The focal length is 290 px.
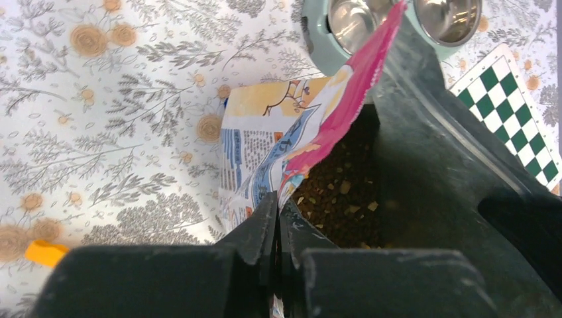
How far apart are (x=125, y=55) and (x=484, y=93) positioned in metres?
0.616

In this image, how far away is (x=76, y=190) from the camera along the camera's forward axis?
1.173ft

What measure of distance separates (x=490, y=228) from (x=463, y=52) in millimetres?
476

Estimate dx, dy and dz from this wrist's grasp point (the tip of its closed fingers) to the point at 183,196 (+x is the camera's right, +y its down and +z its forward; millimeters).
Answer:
(-135, 29, 247)

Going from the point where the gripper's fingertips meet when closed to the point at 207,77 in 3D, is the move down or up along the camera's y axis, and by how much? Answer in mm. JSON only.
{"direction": "up", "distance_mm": 136}

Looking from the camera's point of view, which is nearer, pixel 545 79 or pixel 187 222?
pixel 187 222

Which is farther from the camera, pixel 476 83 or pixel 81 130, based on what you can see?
pixel 476 83

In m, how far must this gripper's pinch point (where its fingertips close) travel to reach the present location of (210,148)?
0.275

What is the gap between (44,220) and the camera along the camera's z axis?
350 mm

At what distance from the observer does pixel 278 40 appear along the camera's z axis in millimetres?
421

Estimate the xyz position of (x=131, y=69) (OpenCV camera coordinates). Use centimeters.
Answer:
(-19.6, -12.0, 36.7)

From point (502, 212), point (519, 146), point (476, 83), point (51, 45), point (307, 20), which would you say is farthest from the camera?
point (519, 146)

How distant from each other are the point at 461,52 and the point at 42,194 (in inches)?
27.33

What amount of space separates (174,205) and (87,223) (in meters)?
0.108

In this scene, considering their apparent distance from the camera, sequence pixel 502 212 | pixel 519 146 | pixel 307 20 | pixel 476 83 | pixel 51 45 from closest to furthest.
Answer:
pixel 502 212 → pixel 51 45 → pixel 307 20 → pixel 476 83 → pixel 519 146

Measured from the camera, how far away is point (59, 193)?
0.353 metres

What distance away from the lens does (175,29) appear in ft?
1.244

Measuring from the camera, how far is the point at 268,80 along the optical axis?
421mm

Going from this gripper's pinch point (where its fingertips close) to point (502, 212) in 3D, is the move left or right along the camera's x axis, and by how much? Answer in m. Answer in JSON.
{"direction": "right", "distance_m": 0.128}

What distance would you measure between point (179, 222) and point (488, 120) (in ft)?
1.934

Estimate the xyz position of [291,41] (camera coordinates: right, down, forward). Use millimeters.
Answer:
(14, -181, 427)

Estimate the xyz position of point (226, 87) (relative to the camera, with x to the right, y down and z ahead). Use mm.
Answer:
(-78, -106, 404)

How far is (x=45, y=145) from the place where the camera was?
345 millimetres

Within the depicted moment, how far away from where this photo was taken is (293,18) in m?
0.425

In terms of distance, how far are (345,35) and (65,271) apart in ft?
1.523

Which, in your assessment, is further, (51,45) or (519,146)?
(519,146)

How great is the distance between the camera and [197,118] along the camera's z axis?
0.395 m
